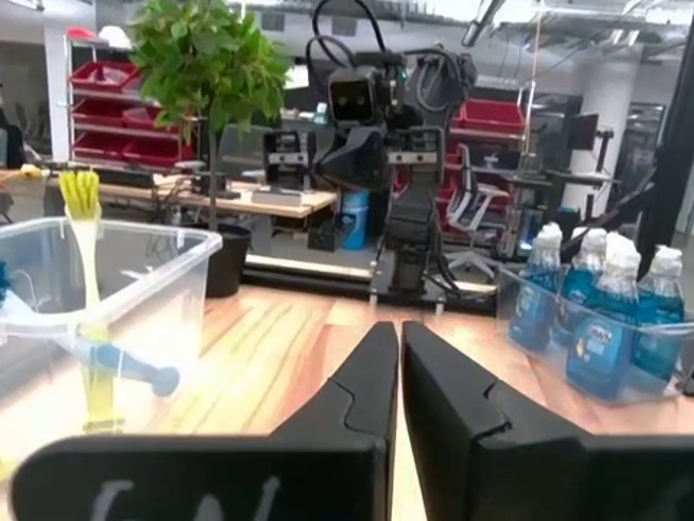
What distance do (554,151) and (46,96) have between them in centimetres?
520.5

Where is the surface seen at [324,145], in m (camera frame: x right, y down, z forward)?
(-0.020, -0.105, 0.432)

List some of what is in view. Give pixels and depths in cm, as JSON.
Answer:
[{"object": "soap bottles", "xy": [600, 310], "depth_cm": 52.3}]

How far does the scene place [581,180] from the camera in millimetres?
4017

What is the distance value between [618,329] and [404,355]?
1.612 ft

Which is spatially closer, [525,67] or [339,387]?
[339,387]

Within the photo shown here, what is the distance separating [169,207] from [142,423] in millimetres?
1854

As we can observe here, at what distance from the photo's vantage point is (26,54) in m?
4.800

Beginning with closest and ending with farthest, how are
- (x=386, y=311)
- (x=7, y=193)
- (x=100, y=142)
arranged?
(x=386, y=311) < (x=7, y=193) < (x=100, y=142)

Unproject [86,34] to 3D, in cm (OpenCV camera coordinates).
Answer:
(-271.7, -235.7, 491.9)

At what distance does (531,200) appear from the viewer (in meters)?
4.134

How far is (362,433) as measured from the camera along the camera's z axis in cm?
5.9

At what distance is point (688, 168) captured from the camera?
65.5 cm

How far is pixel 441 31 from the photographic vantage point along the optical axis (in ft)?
15.517

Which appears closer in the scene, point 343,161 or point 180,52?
point 343,161

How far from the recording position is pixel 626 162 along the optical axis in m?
4.439

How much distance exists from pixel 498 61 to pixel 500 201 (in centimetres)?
153.2

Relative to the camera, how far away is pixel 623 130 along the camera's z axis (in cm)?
445.2
